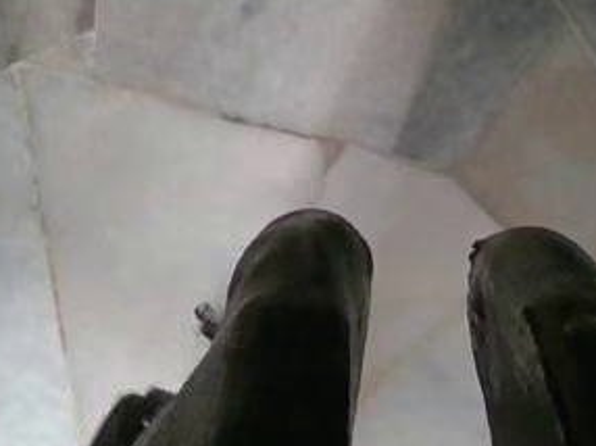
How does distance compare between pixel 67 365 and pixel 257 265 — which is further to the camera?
pixel 67 365

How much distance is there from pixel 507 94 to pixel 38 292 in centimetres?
38.3

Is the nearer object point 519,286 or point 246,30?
point 519,286

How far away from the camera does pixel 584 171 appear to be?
635mm

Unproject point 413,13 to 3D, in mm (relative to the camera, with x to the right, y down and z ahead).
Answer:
(89, -159, 634)

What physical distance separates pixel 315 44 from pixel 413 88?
8.1 centimetres

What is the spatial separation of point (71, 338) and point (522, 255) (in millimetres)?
598

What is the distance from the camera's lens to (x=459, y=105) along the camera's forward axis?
63.5cm

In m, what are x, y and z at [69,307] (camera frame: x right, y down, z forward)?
(-0.168, 0.063, 0.647)

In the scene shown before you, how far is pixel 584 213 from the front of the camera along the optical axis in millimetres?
636

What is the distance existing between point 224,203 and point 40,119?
0.148 m

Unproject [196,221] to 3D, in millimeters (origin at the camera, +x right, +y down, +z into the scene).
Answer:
(-74, 0, 642)

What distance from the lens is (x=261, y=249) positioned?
9.3cm

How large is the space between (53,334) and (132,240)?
91 millimetres

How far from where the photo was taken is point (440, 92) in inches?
25.02

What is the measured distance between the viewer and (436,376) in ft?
2.113

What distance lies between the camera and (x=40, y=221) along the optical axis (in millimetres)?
645

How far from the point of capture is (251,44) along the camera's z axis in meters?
0.638

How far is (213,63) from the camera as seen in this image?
63.9 centimetres

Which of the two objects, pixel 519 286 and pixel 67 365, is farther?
pixel 67 365

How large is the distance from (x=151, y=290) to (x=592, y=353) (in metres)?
0.594
